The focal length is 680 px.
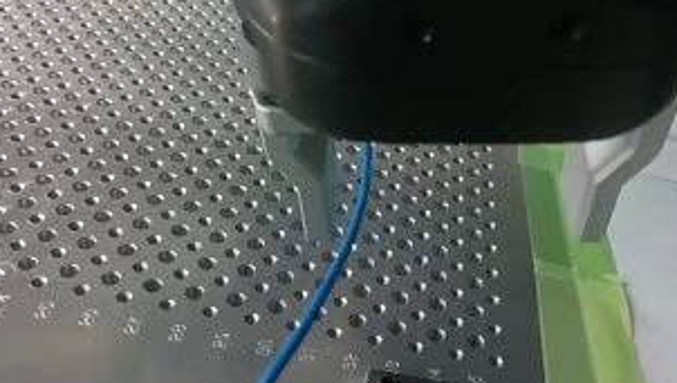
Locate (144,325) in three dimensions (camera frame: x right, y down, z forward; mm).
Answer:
(-88, 62, 320)

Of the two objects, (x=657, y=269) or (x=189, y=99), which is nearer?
(x=657, y=269)

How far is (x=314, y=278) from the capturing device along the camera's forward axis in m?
0.35

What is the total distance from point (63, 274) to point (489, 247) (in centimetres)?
22.5

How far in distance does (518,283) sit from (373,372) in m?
0.11

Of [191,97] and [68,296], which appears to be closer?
[68,296]

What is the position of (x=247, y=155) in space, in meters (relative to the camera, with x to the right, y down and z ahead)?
(-0.056, -0.022, 0.427)

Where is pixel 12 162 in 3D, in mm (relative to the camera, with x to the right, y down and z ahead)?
(-179, -16, 397)

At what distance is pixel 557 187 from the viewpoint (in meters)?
0.44

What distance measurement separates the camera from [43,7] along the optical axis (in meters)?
0.54

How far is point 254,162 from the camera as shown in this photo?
42.2 cm

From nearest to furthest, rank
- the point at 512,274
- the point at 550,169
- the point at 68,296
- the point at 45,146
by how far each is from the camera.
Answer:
the point at 68,296
the point at 512,274
the point at 45,146
the point at 550,169

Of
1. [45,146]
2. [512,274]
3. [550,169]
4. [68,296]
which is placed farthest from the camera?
[550,169]

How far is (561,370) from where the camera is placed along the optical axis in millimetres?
325

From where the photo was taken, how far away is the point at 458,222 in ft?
1.33

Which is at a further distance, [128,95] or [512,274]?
[128,95]

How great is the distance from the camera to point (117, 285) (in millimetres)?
337

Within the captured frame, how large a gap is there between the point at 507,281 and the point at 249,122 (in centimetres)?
20.0

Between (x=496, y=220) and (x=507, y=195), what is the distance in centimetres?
2.7

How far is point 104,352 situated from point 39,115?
0.617 ft

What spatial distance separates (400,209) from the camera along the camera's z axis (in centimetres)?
40.4

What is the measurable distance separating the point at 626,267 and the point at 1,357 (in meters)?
0.33

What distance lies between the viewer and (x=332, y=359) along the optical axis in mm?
316
